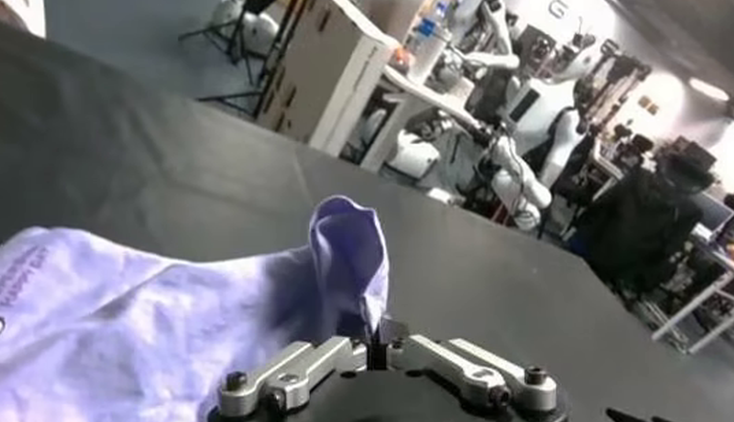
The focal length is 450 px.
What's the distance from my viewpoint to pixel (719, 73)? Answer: It's about 532.1 centimeters away.
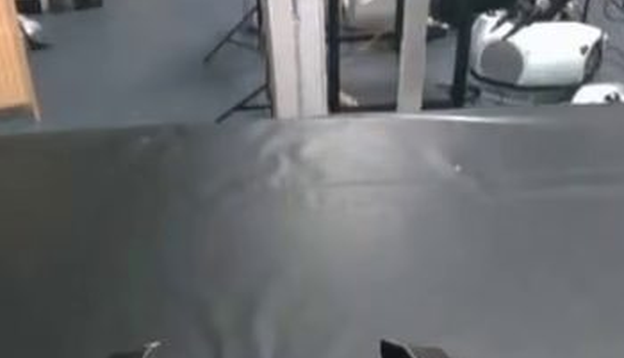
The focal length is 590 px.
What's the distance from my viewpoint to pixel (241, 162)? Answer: It's about 51.0 centimeters away.
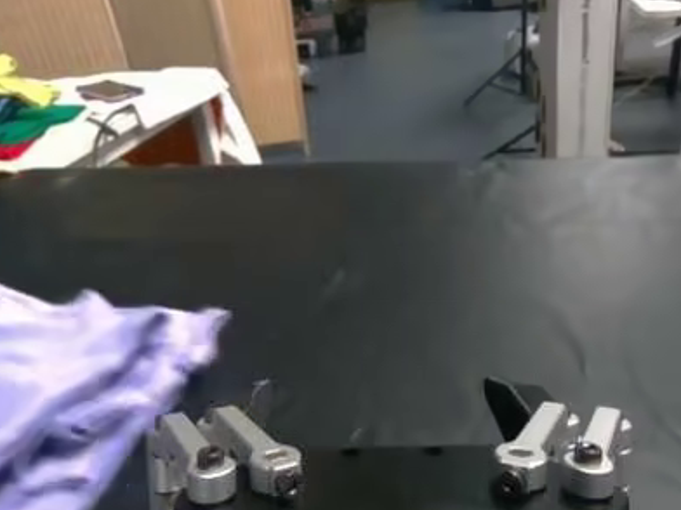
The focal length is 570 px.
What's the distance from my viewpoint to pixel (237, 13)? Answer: It's about 233.4 centimeters away.
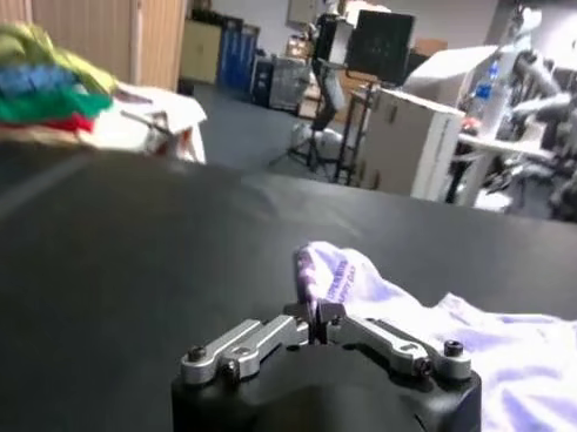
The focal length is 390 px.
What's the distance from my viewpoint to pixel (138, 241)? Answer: It's about 35.8 centimeters away.
